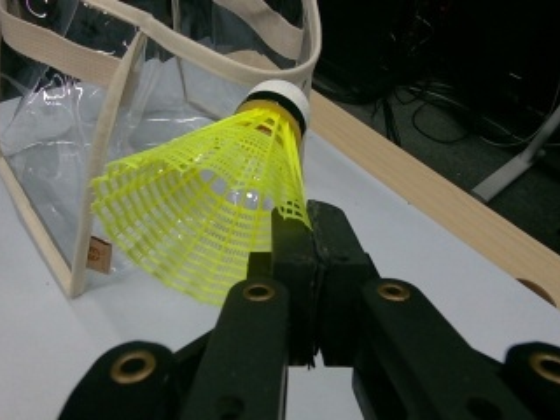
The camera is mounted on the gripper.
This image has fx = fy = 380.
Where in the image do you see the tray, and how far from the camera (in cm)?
I don't see any tray in this image.
